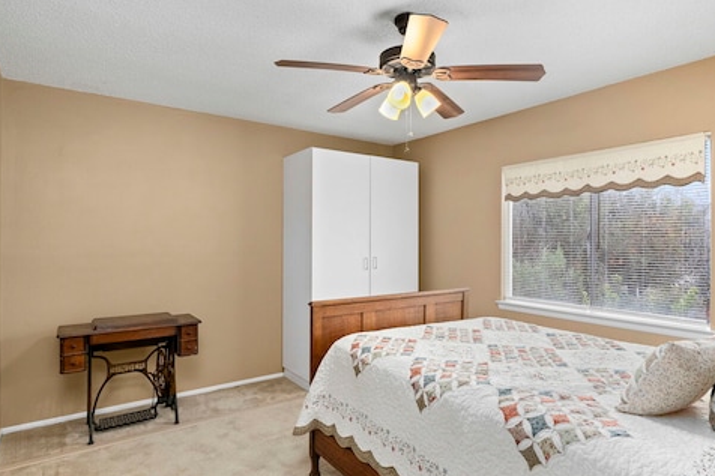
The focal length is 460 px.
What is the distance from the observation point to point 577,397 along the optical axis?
1693 mm

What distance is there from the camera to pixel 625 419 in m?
1.48

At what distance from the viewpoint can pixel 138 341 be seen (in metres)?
3.47

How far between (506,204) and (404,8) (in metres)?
2.38

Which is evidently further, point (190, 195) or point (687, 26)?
point (190, 195)

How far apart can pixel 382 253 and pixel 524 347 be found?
233 centimetres

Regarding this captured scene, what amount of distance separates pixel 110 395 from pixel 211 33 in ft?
9.46

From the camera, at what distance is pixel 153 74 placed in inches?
127

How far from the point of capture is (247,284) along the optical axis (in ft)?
14.4

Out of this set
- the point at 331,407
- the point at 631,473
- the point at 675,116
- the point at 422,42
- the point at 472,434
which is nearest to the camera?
the point at 631,473

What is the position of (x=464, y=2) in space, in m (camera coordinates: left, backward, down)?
(-0.52, -2.19, -1.14)

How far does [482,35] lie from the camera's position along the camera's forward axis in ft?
8.30

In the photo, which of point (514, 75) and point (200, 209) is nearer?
point (514, 75)

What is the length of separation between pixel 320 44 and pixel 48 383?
10.3ft

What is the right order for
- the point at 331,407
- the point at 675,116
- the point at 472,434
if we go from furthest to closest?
1. the point at 675,116
2. the point at 331,407
3. the point at 472,434

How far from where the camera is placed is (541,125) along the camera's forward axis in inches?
150

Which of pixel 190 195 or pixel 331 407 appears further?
pixel 190 195

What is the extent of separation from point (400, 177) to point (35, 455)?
3656 mm

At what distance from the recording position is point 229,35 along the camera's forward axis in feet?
8.53

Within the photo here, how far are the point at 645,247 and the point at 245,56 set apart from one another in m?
3.02

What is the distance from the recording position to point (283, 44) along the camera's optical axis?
2705 mm

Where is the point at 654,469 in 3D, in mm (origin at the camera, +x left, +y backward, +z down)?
(-800, -1201, 623)

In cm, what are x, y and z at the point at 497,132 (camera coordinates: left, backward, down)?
(-131, -420, -98)
